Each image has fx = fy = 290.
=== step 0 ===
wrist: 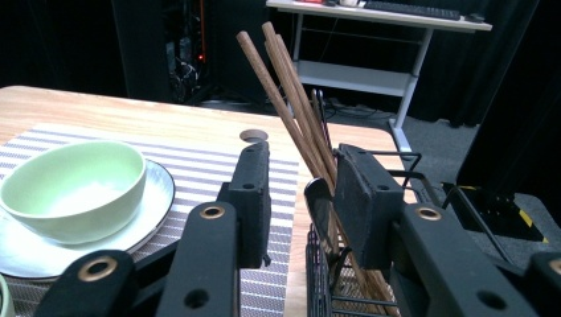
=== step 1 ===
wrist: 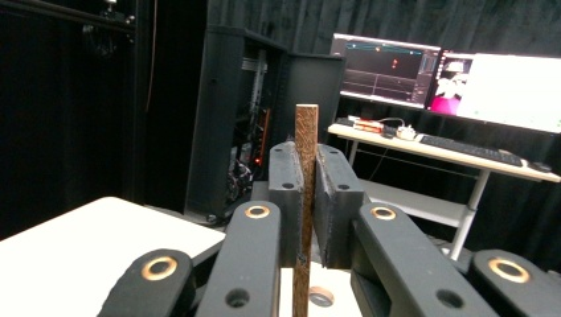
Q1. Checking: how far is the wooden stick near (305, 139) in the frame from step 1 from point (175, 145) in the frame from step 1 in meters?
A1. 1.54m

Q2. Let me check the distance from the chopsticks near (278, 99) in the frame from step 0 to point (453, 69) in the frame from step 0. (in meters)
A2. 2.12m

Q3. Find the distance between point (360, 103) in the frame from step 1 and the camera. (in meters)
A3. 1.88m

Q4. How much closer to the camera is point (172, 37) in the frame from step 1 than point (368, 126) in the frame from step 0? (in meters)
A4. 0.61m

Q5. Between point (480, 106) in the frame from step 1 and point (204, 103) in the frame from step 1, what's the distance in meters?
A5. 1.47m

